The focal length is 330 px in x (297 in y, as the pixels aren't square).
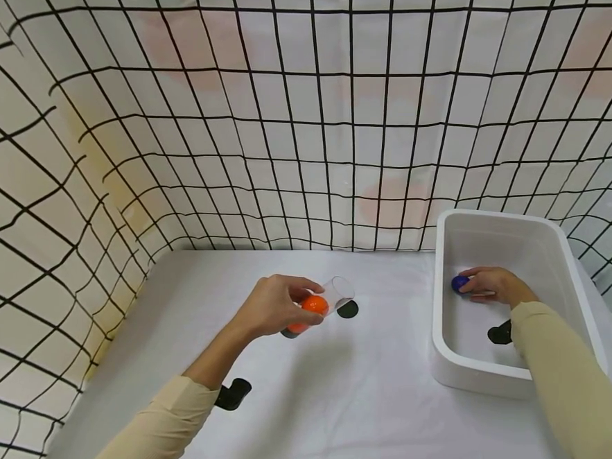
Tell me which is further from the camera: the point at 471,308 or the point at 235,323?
the point at 471,308

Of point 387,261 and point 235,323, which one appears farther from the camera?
point 387,261

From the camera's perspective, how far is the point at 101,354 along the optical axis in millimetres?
682

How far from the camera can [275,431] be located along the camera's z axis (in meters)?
0.551

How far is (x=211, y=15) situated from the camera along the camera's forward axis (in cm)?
47.6

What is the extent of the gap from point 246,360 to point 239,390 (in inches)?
9.56

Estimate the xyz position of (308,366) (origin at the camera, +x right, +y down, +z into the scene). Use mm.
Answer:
(7, 282, 630)

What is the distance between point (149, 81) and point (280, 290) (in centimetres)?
42.2

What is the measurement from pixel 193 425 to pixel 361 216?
48.2cm

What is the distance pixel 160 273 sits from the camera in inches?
32.71

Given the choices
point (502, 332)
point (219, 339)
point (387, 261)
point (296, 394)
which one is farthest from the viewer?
point (387, 261)

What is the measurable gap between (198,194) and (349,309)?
419 millimetres

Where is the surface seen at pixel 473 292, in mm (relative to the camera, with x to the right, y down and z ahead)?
(351, 148, 666)

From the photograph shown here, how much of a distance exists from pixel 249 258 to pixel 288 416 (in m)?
0.404

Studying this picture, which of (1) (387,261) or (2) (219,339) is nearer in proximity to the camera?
(2) (219,339)

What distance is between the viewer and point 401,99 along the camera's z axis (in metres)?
0.496

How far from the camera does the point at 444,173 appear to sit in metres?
0.582

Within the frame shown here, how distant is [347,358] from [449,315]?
22.4 cm

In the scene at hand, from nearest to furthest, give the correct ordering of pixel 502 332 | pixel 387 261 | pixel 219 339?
pixel 219 339 < pixel 502 332 < pixel 387 261

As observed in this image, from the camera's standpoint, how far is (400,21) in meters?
0.423

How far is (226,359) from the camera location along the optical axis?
1.319 ft

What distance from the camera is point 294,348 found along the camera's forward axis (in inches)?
25.87

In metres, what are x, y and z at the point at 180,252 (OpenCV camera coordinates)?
(-0.307, 0.064, 0.881)
